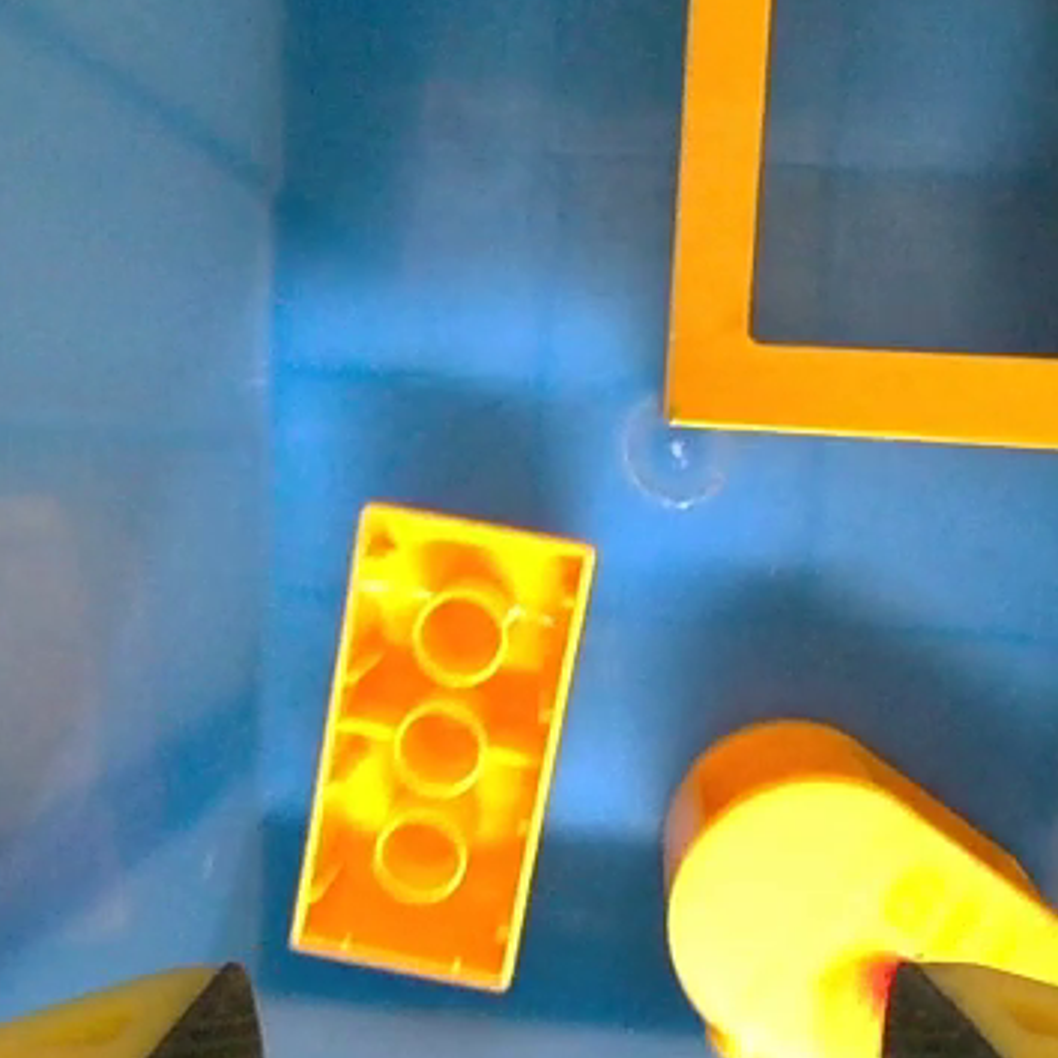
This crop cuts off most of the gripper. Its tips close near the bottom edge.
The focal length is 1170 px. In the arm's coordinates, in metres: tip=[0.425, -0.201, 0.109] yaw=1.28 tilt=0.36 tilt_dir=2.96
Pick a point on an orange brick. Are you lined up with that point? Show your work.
Orange brick: at (440, 742)
Where the gripper would land: (589, 760)
Gap right in the picture ≈ -0.020 m
Gap up in the picture ≈ 0.009 m
Picture right, in the arm's axes = (cos(yaw), sin(yaw)) = (cos(1.28), sin(1.28)) = (0.287, 0.958)
Picture up, in the arm's axes = (-sin(yaw), cos(yaw)) = (-0.958, 0.287)
Move = gap right * picture right + gap up * picture up = -0.020 * (0.287, 0.958) + 0.009 * (-0.958, 0.287) = (-0.014, -0.017) m
New position = tip + move = (0.425, -0.201) + (-0.014, -0.017) = (0.411, -0.218) m
Length of the move = sqrt((-0.014)^2 + (-0.017)^2) = 0.022 m
Lined up (within 0.02 m)? 0.022 >= 0.02, so no
